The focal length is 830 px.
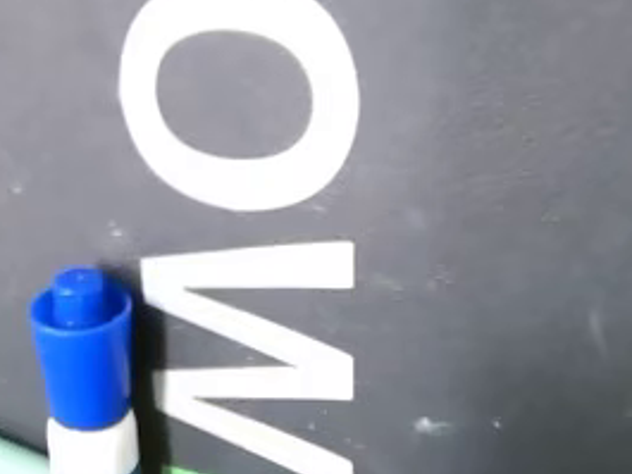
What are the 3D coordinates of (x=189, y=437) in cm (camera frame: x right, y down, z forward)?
(-2.4, 3.9, 16.2)

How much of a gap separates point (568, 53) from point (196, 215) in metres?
0.061

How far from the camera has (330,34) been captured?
12.1cm

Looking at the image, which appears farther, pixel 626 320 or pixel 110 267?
pixel 110 267

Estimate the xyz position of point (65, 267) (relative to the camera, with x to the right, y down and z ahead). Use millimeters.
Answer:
(-47, 6, 154)

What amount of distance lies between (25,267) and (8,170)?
0.068ft

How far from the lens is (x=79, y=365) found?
5.51 inches

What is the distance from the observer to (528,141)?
12.0 cm

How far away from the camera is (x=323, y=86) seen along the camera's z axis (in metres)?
0.125

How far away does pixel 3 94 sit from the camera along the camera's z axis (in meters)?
0.141

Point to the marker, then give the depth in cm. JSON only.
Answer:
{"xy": [91, 425], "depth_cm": 14.7}

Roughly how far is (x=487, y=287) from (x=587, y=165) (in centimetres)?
2.3

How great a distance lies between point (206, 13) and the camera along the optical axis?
0.125 m

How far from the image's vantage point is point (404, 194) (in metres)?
0.128

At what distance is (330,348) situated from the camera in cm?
14.3

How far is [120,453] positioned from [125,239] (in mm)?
40
